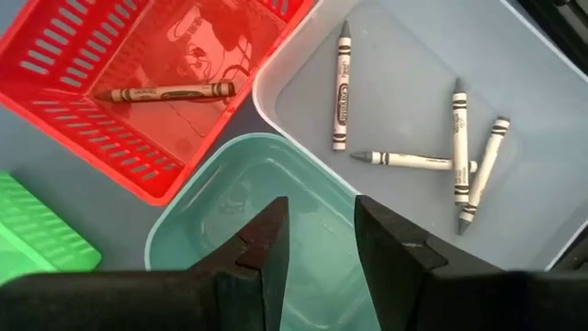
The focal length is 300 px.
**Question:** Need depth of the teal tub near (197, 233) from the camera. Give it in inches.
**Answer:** About 8.2 inches.

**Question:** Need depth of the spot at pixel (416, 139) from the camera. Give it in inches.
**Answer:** About 8.4 inches.

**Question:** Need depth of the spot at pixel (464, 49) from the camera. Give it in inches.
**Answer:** About 7.7 inches.

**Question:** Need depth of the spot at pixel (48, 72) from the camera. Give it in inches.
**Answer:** About 6.7 inches.

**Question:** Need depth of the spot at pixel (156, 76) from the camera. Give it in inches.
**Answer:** About 8.0 inches.

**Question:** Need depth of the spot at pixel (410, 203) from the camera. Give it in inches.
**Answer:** About 8.5 inches.

